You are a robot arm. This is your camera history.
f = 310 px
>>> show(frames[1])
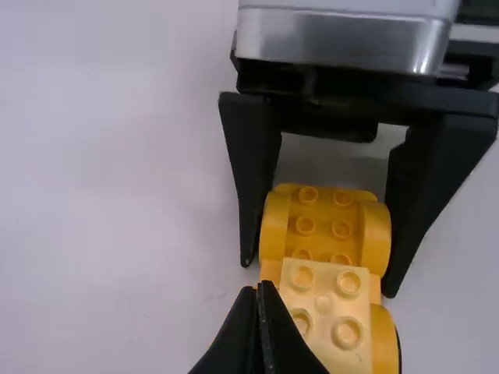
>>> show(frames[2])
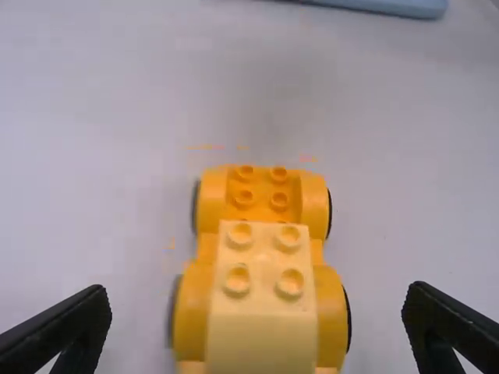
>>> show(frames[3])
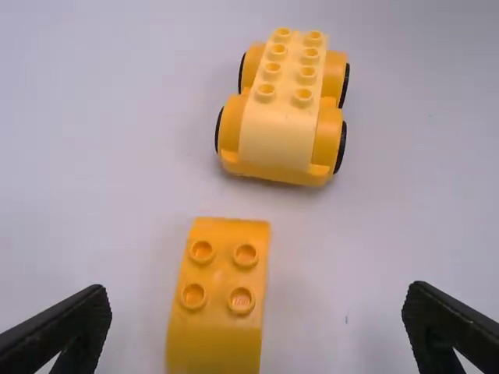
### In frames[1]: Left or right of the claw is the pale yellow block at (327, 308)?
right

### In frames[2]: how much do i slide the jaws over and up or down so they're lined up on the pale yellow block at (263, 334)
right: 2 mm / down: 6 mm

